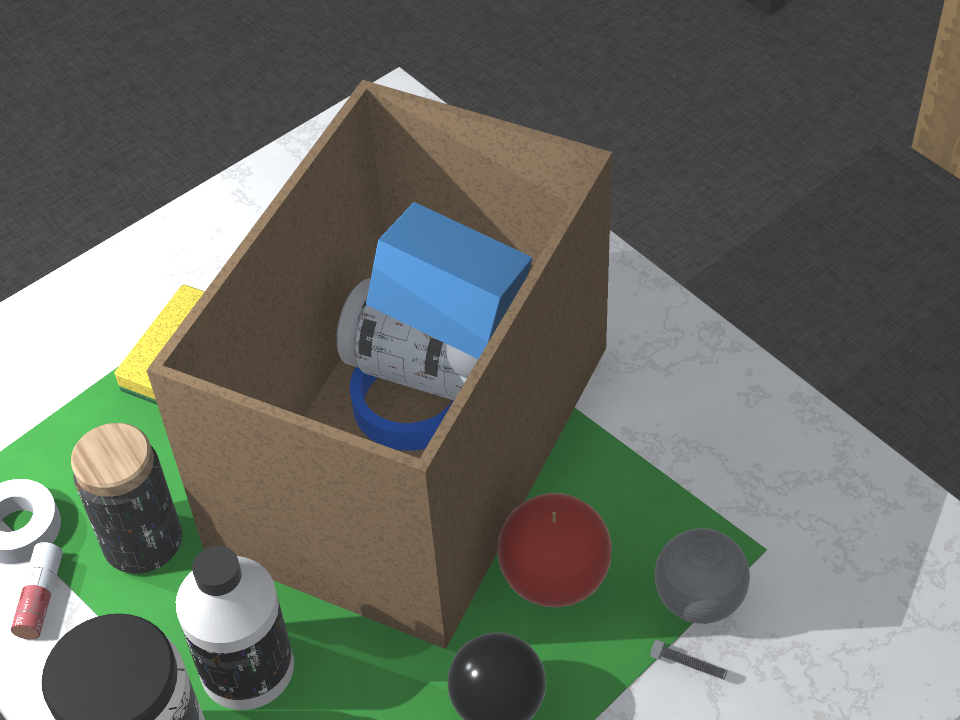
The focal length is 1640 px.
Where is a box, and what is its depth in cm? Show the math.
Pixel: (445, 278)
Opposite edges: (377, 246), (507, 309)
Size in the image = √((507 − 377)² + (309 − 246)²) = 144 px
Actual size ≈ 9.9 cm
Distance = focal length × actual size / size in the image = 1640 × 9.9 / 144 = 112.8 cm
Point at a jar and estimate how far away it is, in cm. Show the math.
Pixel: (126, 497)
Opposite edges: (86, 511), (166, 484)
Size in the image = √((166 − 86)² + (511 − 484)²) = 84 px
Actual size ≈ 5.9 cm
Distance = focal length × actual size / size in the image = 1640 × 5.9 / 84 = 115.2 cm
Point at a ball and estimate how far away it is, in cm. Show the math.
Pixel: (702, 576)
Opposite edges: (668, 542), (735, 609)
Size in the image = √((735 − 668)² + (609 − 542)²) = 95 px
Actual size ≈ 6.5 cm
Distance = focal length × actual size / size in the image = 1640 × 6.5 / 95 = 112.2 cm
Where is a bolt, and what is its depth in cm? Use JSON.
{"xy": [685, 660], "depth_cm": 114.6}
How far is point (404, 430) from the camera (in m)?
1.257
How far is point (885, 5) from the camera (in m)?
2.566
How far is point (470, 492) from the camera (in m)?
1.102
